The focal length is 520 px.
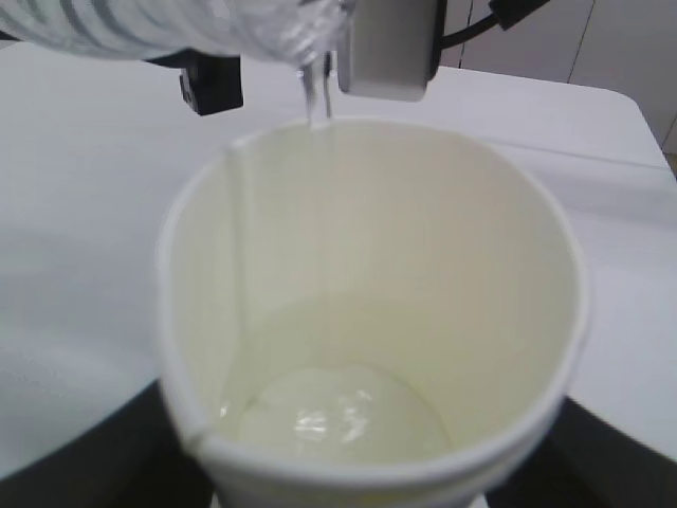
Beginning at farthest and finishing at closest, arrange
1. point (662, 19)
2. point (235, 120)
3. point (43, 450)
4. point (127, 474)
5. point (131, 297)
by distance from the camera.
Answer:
point (662, 19)
point (235, 120)
point (131, 297)
point (43, 450)
point (127, 474)

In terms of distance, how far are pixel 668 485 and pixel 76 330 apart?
220 millimetres

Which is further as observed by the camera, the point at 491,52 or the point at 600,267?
the point at 491,52

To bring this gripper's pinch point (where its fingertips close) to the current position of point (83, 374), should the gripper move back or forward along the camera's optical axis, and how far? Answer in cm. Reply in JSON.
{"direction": "forward", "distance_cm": 8.5}

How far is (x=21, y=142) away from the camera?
34.6cm

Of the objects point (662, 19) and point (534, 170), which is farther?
point (662, 19)

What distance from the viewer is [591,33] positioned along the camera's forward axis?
1.38 meters

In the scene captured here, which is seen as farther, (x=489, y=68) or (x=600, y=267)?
(x=489, y=68)

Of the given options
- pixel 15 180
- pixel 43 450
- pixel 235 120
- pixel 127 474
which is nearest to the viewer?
pixel 127 474

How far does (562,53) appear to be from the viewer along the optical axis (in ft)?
4.70

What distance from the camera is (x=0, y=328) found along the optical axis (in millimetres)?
222

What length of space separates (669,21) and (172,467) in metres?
1.60

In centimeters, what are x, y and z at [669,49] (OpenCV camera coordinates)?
(84.4, -47.9, 134.0)

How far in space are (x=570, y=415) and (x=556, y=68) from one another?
1.57 m

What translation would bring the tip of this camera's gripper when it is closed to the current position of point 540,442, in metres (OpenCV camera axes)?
(0.027, -0.002, -0.044)

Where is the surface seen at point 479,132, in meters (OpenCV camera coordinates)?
(0.106, -0.078, 0.391)

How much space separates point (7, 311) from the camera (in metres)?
0.23

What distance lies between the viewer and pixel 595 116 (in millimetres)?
421

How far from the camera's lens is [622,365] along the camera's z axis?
0.22 m

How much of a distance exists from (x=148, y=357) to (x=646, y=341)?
215mm

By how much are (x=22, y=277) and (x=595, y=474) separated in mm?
256

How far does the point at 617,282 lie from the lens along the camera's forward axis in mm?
264

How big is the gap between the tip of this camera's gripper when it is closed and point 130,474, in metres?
0.06

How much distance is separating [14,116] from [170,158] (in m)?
0.13

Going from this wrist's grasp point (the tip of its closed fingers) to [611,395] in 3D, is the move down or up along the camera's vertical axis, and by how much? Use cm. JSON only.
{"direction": "down", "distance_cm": 3.1}

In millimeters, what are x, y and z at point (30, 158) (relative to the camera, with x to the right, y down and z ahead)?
(-195, -50, 332)

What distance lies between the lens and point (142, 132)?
1.198ft
